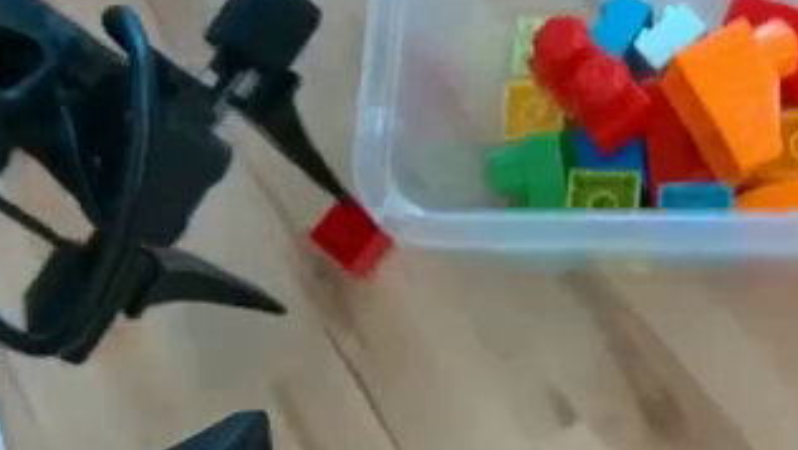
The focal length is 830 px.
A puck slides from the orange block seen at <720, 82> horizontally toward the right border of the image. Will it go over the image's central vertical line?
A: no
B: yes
A
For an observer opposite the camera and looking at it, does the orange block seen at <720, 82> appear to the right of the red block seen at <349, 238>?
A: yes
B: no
B
